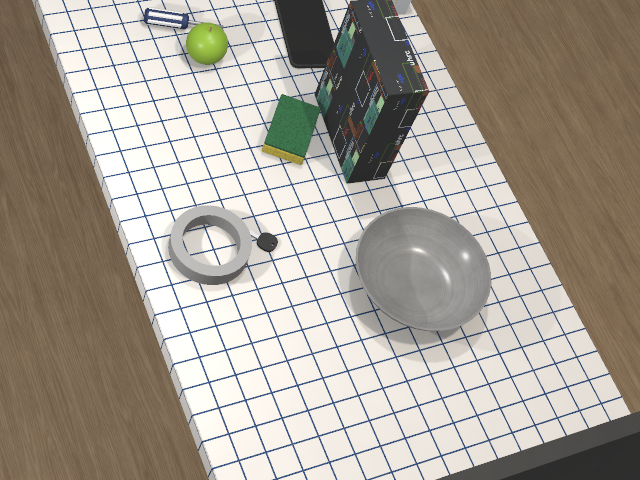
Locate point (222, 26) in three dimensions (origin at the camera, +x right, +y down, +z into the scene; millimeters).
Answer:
(-142, -311, 1788)

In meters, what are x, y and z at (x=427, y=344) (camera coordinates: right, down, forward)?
(0.141, 0.137, 1.611)

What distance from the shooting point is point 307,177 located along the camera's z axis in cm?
170.4

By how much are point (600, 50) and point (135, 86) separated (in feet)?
5.09

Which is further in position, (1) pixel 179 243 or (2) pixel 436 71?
(2) pixel 436 71

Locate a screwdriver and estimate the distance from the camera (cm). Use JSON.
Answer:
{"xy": [168, 18], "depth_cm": 176.3}

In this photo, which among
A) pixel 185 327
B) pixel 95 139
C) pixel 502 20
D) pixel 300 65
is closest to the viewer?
pixel 185 327

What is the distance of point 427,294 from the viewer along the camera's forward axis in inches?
64.83

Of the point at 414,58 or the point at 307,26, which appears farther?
the point at 307,26

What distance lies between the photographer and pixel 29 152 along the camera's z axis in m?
2.40

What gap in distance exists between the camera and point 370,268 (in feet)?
5.36

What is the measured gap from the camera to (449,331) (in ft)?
5.35

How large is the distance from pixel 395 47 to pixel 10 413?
39.10 inches

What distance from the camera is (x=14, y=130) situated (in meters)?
2.42

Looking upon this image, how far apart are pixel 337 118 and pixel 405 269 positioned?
234mm

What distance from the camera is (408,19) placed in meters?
1.91

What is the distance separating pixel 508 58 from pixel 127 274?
107.5 centimetres

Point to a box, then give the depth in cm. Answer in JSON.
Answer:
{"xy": [370, 90], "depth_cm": 159.3}

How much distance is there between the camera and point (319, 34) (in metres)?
1.83
